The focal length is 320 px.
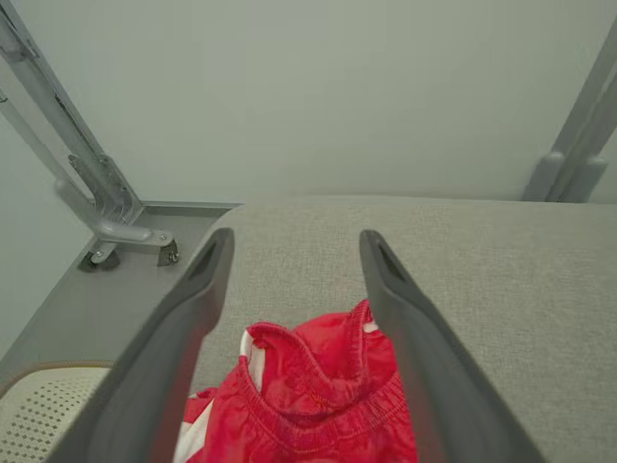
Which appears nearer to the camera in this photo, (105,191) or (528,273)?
(528,273)

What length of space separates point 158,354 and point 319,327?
228 mm

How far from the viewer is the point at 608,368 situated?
0.779ft

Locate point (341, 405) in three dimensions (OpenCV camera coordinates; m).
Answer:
(0.021, 0.113, 0.208)

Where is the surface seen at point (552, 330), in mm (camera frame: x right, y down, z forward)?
(197, 80, 263)

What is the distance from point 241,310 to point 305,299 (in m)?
0.07

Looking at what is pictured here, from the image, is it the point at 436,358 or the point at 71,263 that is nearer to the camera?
the point at 436,358

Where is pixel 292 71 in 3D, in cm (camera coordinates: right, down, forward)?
(-2.7, -28.3, 54.3)

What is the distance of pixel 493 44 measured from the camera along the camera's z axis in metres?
0.46

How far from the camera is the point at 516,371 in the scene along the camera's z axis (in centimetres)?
24.5

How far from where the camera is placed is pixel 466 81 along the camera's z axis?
1.644 feet

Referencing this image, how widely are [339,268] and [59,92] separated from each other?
2.420 feet

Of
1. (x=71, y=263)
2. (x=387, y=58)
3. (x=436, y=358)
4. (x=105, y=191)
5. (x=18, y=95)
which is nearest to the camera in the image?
(x=436, y=358)

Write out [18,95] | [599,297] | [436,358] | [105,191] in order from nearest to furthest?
[436,358] < [599,297] < [18,95] < [105,191]

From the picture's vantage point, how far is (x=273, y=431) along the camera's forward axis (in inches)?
7.99

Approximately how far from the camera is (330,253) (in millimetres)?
360

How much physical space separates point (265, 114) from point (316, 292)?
426mm

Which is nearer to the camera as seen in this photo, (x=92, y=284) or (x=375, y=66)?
(x=375, y=66)

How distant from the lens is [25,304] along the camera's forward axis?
614 mm

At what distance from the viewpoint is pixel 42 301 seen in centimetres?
65.2

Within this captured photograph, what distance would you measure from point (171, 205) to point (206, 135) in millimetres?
295

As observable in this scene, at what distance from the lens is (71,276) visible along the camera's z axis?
719 mm

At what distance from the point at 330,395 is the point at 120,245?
820 millimetres
